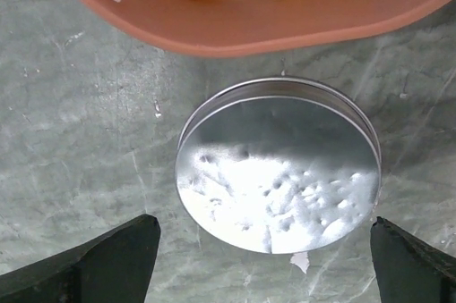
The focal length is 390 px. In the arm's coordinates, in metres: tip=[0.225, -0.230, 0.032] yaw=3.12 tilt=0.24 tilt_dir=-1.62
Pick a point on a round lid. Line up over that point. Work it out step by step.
Round lid: at (278, 164)
Where the gripper would land: (263, 200)
Offset right in the image ≈ 0.006 m
Offset up in the image ≈ 0.018 m
Image right, in the arm's axes = (cos(yaw), sin(yaw)) = (cos(3.12), sin(3.12)) = (-1.000, 0.022)
Image up, in the arm's axes = (-sin(yaw), cos(yaw)) = (-0.022, -1.000)
Move = offset right * image right + offset up * image up = 0.006 * (-1.000, 0.022) + 0.018 * (-0.022, -1.000) = (-0.006, -0.018) m
Target = tip + move = (0.225, -0.230) + (-0.006, -0.018) = (0.219, -0.248) m
Distance to move = sqrt((-0.006)^2 + (-0.018)^2) = 0.019 m
Lined up before the move (within 0.02 m)? 0.019 < 0.02, so yes
